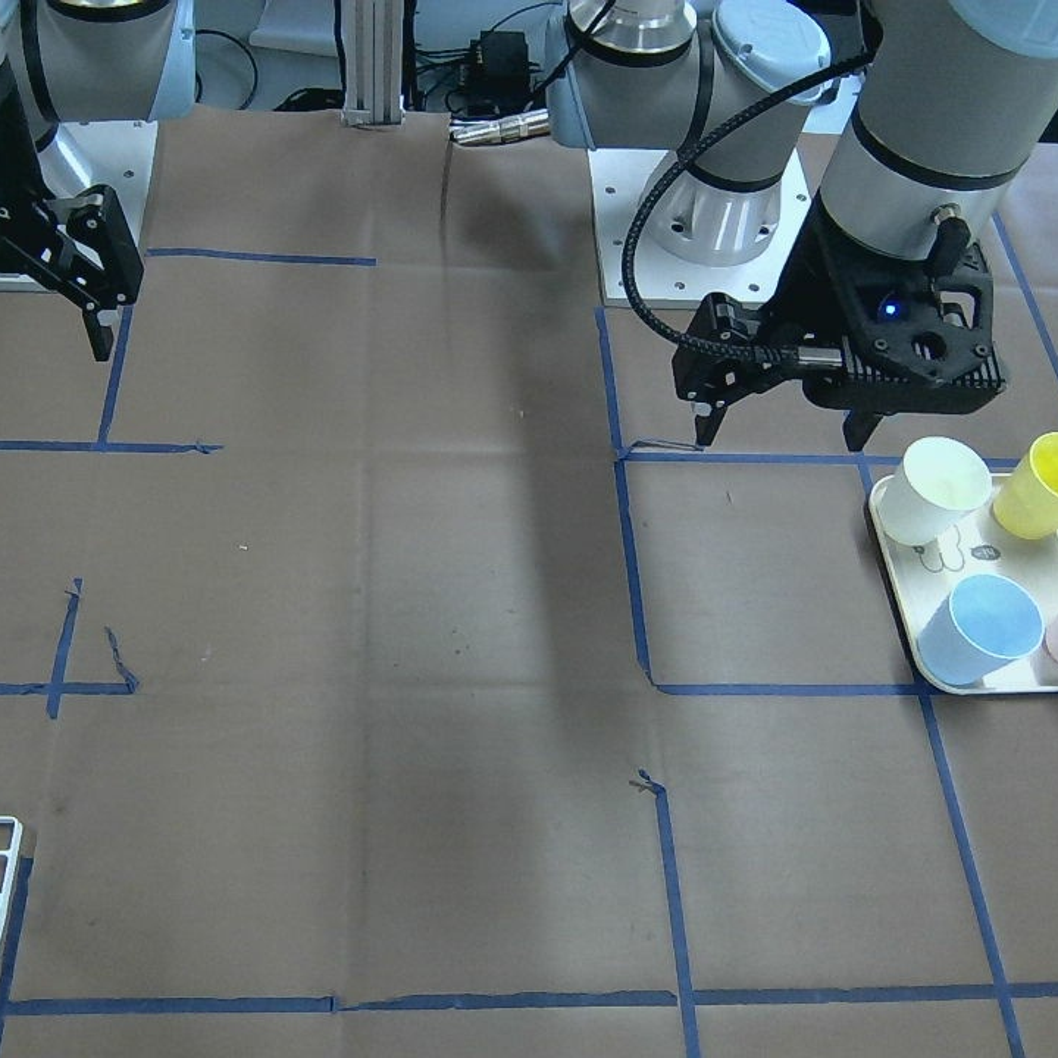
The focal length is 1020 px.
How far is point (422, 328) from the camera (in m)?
1.048
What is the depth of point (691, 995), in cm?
74.8
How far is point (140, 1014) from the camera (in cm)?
72.2
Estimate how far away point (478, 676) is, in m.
0.865
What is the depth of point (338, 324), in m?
1.043
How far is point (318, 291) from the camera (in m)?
1.070
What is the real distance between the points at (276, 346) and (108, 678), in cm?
37.6
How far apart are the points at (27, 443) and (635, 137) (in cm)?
64.0
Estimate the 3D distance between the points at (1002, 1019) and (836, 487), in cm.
46.4
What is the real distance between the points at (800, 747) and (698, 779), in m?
0.093
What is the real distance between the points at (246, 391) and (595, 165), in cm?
48.9
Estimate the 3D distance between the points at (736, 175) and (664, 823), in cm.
62.9
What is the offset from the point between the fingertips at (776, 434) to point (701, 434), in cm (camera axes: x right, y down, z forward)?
-4.9, 0.1, -1.1
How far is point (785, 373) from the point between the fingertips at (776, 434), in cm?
7.7
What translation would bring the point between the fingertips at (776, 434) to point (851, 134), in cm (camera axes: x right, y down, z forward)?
-2.4, -11.4, -17.5
